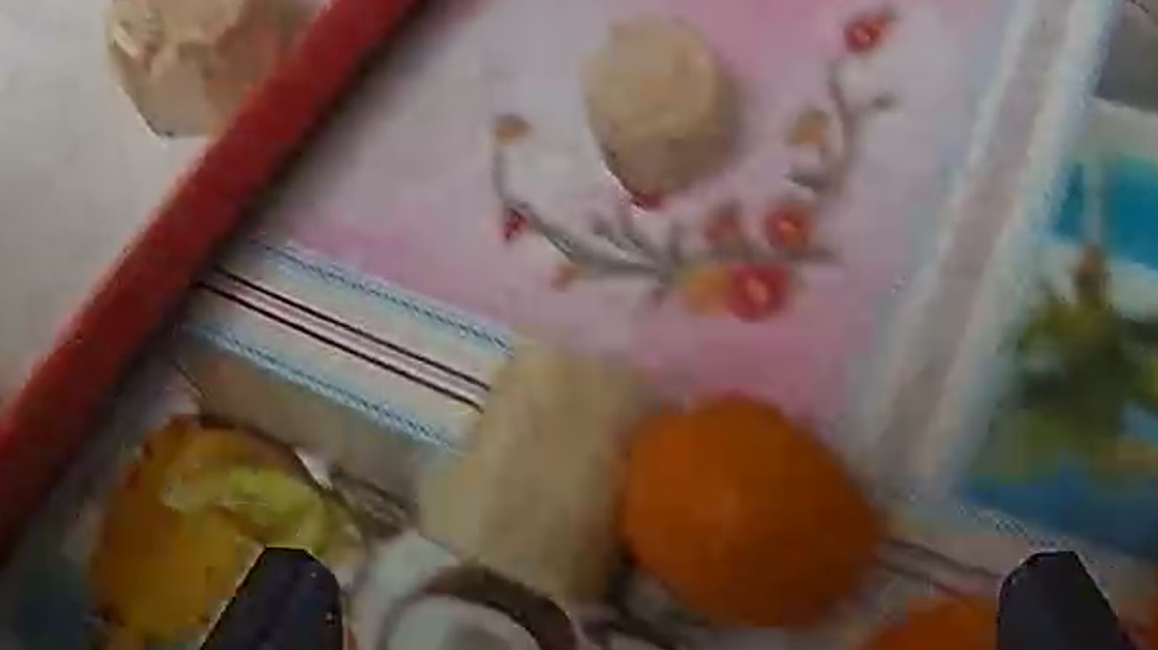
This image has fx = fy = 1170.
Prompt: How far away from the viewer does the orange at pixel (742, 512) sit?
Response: 0.154 meters

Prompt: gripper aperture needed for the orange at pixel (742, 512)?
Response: 0.037 meters

